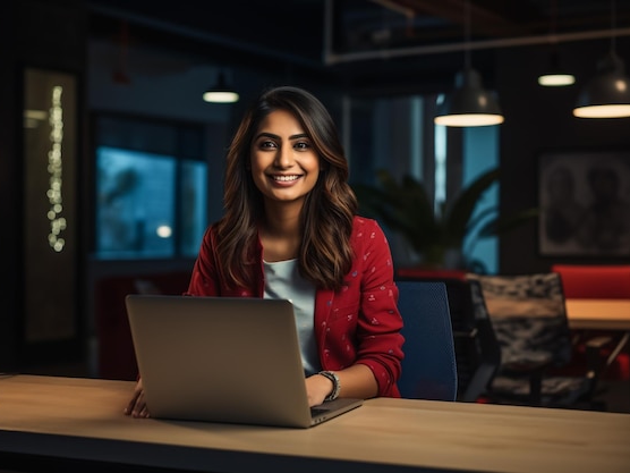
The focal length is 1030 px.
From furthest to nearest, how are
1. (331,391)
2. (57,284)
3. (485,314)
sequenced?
(57,284), (485,314), (331,391)

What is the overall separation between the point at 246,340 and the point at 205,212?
42.1 ft

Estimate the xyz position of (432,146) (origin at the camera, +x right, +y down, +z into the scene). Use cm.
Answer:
(134, -102, 1179)

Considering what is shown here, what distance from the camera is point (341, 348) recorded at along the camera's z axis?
7.79 ft

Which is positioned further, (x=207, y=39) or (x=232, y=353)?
(x=207, y=39)

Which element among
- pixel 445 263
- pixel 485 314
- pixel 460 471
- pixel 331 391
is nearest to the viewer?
pixel 460 471

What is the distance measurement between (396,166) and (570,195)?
3.19 metres

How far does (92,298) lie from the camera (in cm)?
1163

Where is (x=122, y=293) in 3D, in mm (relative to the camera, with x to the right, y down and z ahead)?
(-1324, 390, 7107)

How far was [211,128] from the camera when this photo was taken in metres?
14.2

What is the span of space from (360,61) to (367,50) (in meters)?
1.97

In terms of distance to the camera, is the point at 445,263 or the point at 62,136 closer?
the point at 62,136

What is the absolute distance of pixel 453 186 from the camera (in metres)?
11.5

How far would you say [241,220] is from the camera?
8.16 ft

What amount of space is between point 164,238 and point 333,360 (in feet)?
38.2

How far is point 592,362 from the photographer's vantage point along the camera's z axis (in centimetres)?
469

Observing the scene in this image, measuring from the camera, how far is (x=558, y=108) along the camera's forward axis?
9502 mm

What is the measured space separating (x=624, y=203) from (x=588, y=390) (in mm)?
4924

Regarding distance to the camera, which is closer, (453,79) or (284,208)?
(284,208)

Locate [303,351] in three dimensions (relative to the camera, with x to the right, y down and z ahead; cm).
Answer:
(-3, 27, 239)

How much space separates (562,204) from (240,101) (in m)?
5.70

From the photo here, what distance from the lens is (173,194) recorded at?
45.9 feet

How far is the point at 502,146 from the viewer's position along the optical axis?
32.1 feet
